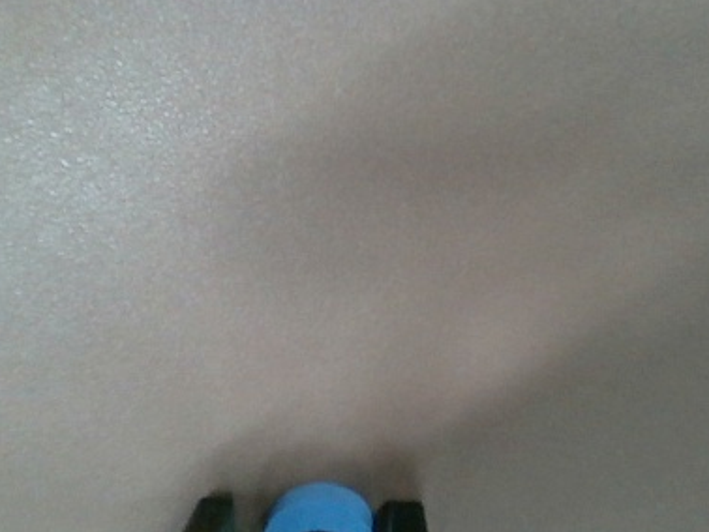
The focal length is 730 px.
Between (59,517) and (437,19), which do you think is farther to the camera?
(59,517)

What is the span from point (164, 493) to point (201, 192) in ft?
0.218

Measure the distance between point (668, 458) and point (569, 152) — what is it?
68 millimetres

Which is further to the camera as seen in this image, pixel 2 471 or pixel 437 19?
pixel 2 471

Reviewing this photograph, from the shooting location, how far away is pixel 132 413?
0.154m

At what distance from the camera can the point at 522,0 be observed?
0.445ft

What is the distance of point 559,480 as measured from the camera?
0.500ft

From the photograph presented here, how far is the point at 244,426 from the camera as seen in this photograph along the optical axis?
0.154m

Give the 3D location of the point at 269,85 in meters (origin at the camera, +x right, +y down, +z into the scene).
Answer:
(-0.016, -0.035, 0.141)

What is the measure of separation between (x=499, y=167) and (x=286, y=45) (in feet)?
0.155

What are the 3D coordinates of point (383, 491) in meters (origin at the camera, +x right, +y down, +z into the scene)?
(0.006, 0.049, 0.155)

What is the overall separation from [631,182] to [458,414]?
5.8cm

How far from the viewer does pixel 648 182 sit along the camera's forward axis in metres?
0.140

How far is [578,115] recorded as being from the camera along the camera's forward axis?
13.9cm

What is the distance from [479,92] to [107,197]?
7.6 cm

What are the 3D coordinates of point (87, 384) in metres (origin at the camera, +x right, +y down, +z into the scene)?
(-0.057, 0.025, 0.154)

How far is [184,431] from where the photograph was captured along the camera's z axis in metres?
0.154

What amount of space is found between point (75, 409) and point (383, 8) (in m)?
0.104

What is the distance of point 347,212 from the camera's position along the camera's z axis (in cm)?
14.4

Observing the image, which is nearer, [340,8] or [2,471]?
[340,8]

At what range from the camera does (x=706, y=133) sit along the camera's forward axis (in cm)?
13.8
